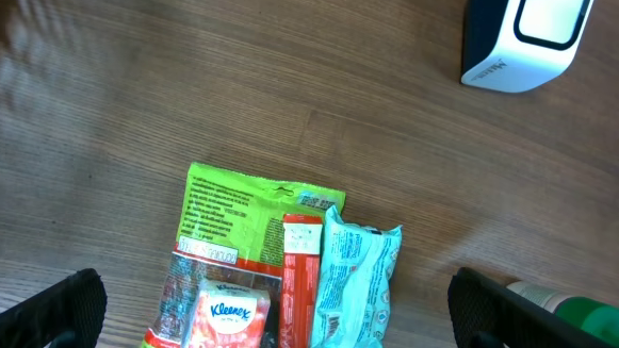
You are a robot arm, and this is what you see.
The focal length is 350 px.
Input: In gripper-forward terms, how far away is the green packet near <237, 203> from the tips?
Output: Roughly 17.2cm.
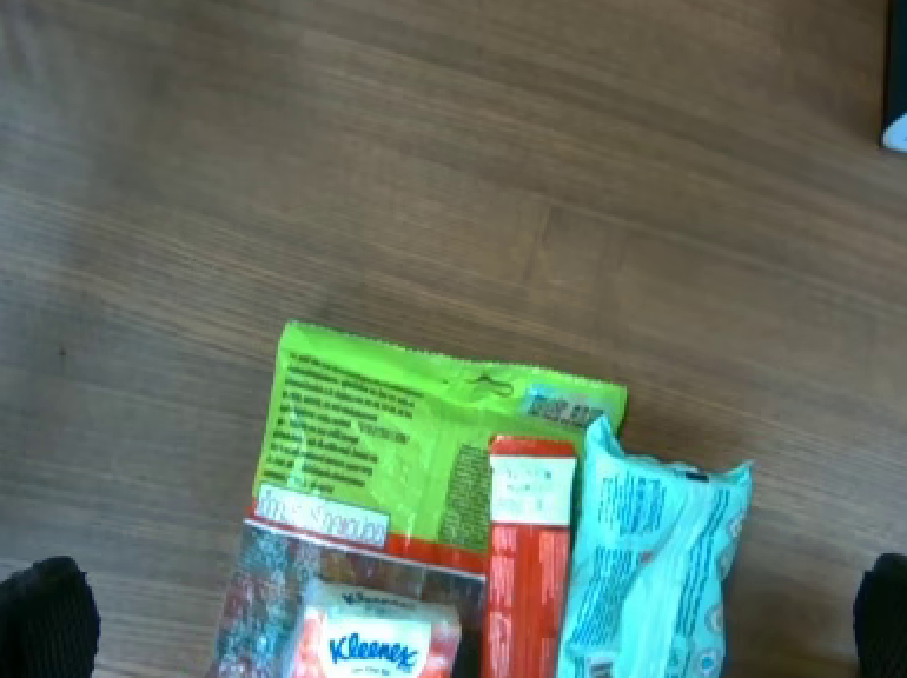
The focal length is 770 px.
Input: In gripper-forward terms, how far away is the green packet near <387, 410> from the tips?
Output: Roughly 17.3cm.
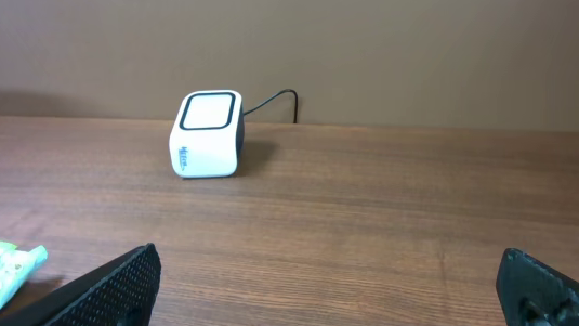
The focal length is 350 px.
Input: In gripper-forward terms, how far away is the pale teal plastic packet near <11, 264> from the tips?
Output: Roughly 15.6cm.
